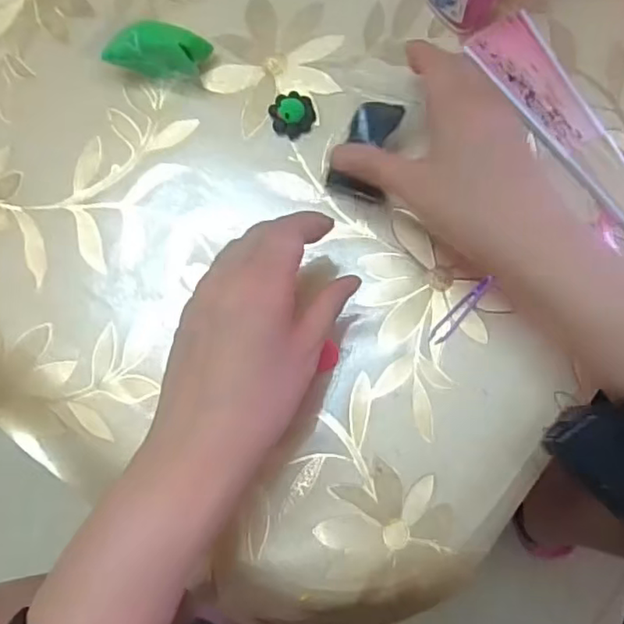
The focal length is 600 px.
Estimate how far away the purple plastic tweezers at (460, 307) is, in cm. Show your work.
Edge pixels: (490, 279), (430, 344)
True size across the line of sight ~ 5.7 cm
Apparent size = sqrt((490 - 430)**2 + (344 - 279)**2) = 88 px
Depth = focal length * true size / apparent size = 600 * 5.7 / 88 = 38.9 cm
